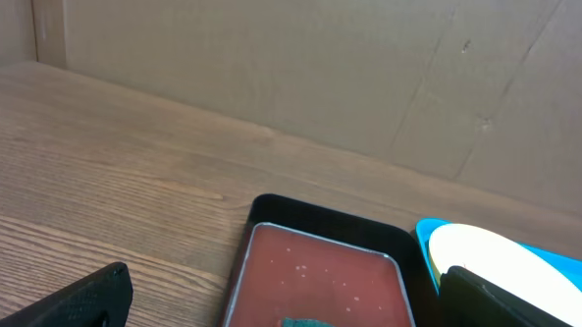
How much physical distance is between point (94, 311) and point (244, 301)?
214 millimetres

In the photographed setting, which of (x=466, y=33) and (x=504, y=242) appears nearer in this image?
(x=504, y=242)

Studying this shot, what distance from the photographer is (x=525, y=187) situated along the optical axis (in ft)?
2.055

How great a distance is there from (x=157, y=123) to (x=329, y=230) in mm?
340

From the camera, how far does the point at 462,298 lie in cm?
8.4

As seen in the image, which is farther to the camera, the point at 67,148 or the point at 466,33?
the point at 466,33

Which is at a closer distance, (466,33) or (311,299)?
(311,299)

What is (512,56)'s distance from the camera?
0.530m

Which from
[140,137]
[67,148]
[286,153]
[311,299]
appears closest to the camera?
[311,299]

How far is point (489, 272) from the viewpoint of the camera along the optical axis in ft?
1.285

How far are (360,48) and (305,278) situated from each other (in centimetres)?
40.5

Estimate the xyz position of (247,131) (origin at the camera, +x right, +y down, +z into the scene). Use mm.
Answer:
(-80, -59, 587)

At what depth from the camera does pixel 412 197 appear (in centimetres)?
52.6

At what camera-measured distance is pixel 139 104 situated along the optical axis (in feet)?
1.855

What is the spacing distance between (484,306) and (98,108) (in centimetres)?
58.2

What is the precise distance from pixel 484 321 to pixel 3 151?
0.483m

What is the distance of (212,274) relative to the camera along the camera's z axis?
29.4cm

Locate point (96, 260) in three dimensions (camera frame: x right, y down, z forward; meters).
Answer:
(-0.170, 0.085, 0.274)

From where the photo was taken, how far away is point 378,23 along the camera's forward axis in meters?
0.531

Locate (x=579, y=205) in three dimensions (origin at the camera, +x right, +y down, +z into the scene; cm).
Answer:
(57.0, 8.3, 63.0)

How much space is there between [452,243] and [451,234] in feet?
0.046

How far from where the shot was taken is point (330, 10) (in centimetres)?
53.1

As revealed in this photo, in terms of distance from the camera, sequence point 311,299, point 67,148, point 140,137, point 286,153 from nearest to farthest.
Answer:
point 311,299 < point 67,148 < point 140,137 < point 286,153
